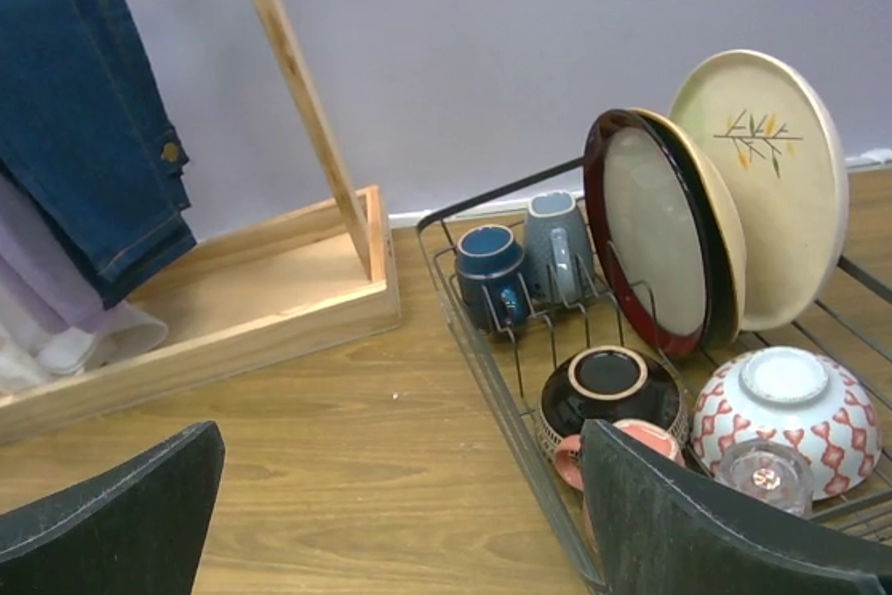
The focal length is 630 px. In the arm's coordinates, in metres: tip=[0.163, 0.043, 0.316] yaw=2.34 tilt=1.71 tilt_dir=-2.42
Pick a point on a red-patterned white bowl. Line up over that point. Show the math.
Red-patterned white bowl: at (790, 397)
Where the gripper would land: below the image
Gap right in the image ~ 0.180 m
Gap up in the image ~ 0.170 m
Image right, in the arm's axes = (cos(yaw), sin(yaw)) = (cos(2.34), sin(2.34)) = (-0.696, 0.718)
Image up, in the arm's axes = (-sin(yaw), cos(yaw)) = (-0.718, -0.696)
Move = gap right * image right + gap up * image up = 0.180 * (-0.696, 0.718) + 0.170 * (-0.718, -0.696) = (-0.247, 0.011) m
Goal = tip + move = (0.163, 0.043) + (-0.247, 0.011) = (-0.084, 0.054) m
Length of the move = sqrt((-0.247)**2 + 0.011**2) = 0.247 m
Lined up before moving (within 0.02 m)? 0.247 >= 0.02, so no
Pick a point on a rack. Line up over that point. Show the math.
Rack: at (886, 509)
Where the gripper would land: below the image
Gap right in the image ~ 0.228 m
Gap up in the image ~ 0.130 m
Image right, in the arm's axes = (cos(yaw), sin(yaw)) = (cos(2.34), sin(2.34)) = (-0.696, 0.718)
Image up, in the arm's axes = (-sin(yaw), cos(yaw)) = (-0.718, -0.696)
Move = gap right * image right + gap up * image up = 0.228 * (-0.696, 0.718) + 0.130 * (-0.718, -0.696) = (-0.252, 0.073) m
Goal = tip + move = (0.163, 0.043) + (-0.252, 0.073) = (-0.089, 0.116) m
Length of the move = sqrt((-0.252)**2 + 0.073**2) = 0.262 m
Lined up before moving (within 0.02 m)? 0.262 >= 0.02, so no
